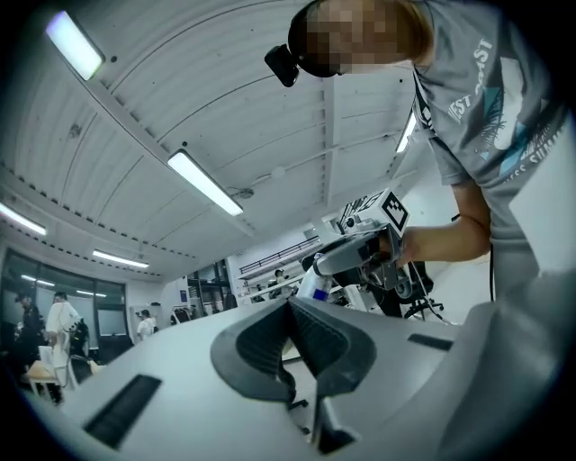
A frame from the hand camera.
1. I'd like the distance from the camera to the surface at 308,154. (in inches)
Roughly 83.3 in.
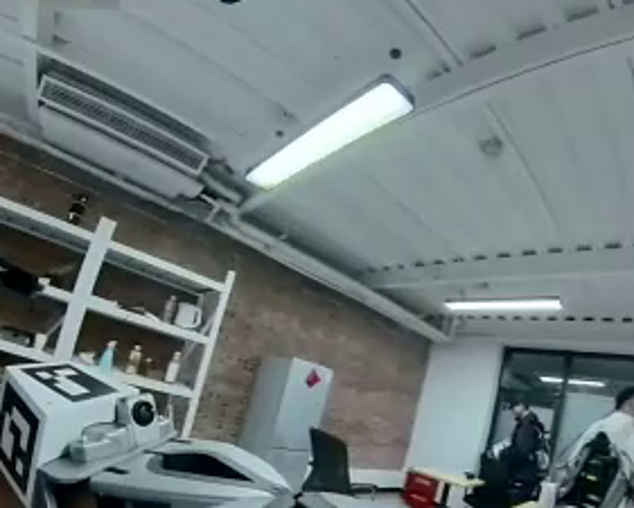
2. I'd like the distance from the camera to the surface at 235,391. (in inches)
Roughly 126.2 in.
